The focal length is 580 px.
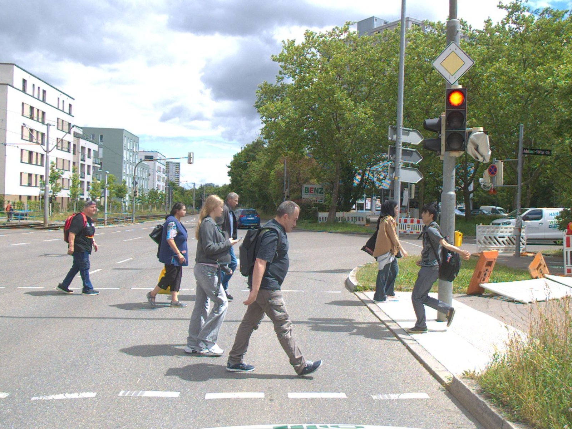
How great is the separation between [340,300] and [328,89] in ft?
105

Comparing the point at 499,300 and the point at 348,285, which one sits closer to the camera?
the point at 499,300

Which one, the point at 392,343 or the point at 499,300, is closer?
the point at 392,343

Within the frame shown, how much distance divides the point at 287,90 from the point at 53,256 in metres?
30.6

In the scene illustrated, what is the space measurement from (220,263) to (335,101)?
132 ft

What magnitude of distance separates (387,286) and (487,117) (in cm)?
3427

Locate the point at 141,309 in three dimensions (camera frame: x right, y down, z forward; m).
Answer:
(-2.20, 1.38, 8.80)

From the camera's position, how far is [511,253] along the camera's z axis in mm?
21798

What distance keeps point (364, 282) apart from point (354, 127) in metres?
30.7

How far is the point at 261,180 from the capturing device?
64.2m

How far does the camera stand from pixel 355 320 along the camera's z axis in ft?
26.7

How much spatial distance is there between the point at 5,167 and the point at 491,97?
56.8 m

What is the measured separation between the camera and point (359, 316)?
8.42m

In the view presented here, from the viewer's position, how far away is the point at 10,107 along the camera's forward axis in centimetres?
7059

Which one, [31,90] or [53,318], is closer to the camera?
[53,318]

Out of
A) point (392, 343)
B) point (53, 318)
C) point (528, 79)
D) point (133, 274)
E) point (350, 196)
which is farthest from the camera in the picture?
point (350, 196)

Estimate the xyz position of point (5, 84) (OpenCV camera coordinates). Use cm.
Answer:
(-3467, -1536, 7156)

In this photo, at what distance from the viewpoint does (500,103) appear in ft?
126

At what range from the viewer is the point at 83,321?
7868 mm

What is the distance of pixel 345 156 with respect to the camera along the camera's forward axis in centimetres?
4654

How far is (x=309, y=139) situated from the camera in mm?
47428

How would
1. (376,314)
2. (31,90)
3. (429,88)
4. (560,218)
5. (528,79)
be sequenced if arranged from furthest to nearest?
(31,90)
(429,88)
(528,79)
(560,218)
(376,314)

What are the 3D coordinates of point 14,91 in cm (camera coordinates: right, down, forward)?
(-3368, -1458, 7176)
